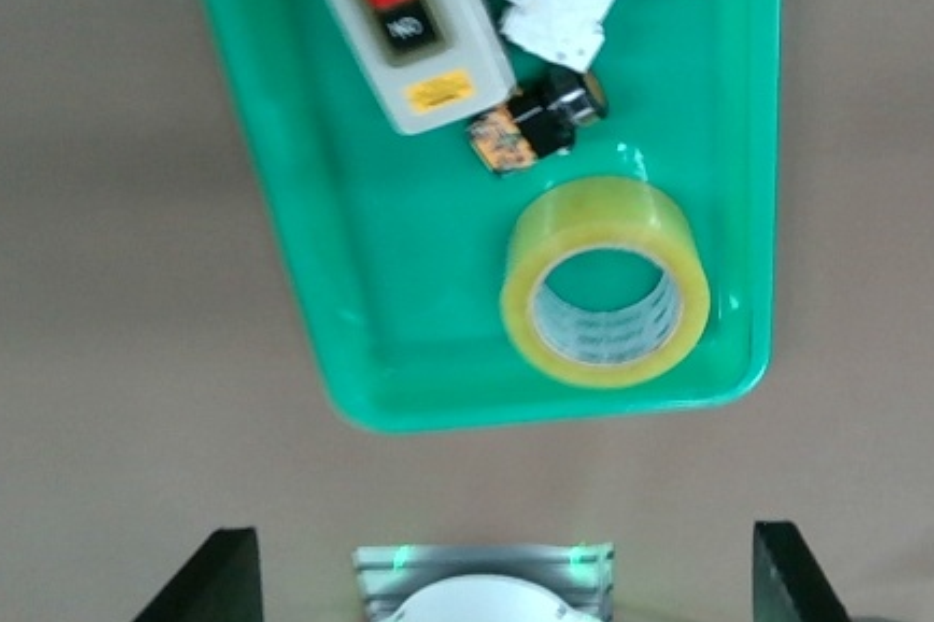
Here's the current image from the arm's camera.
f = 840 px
If the camera pans steadily, which direction, left or right, makes the tape at (x=635, y=343) drop out of view soonest?
A) left B) right
A
Which side of the image is free of the tape at (x=635, y=343), left or right?
A) left B) right
A
